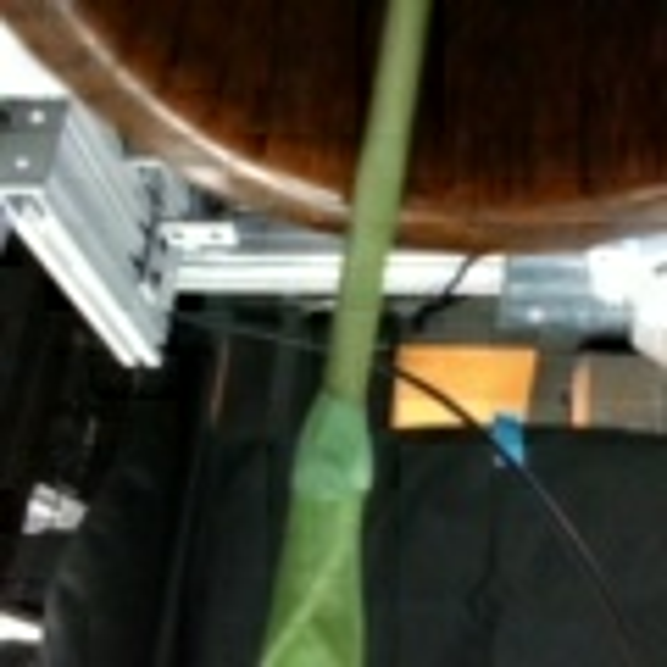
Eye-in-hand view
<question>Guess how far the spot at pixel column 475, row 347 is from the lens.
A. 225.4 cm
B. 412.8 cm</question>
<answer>A. 225.4 cm</answer>
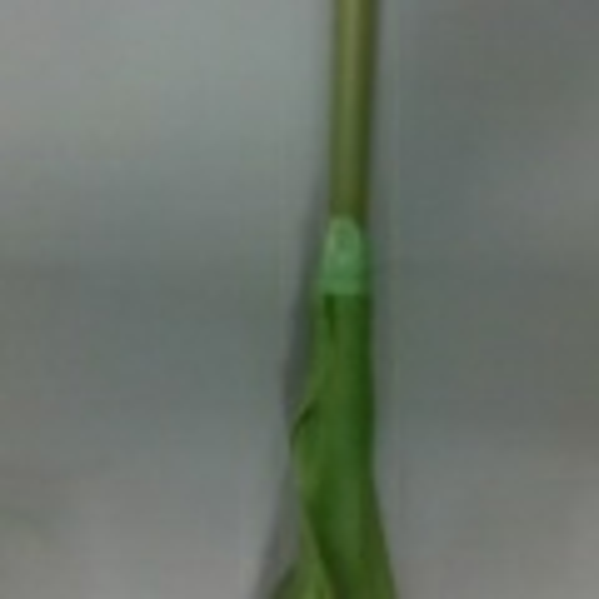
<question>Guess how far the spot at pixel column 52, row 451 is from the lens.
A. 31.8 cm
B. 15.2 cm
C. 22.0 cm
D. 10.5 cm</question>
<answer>D. 10.5 cm</answer>
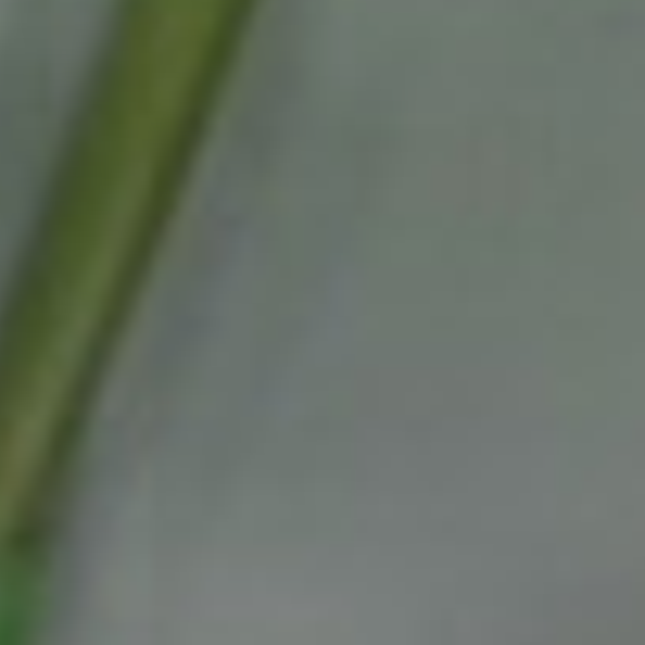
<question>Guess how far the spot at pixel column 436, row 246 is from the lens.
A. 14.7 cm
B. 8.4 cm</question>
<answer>B. 8.4 cm</answer>
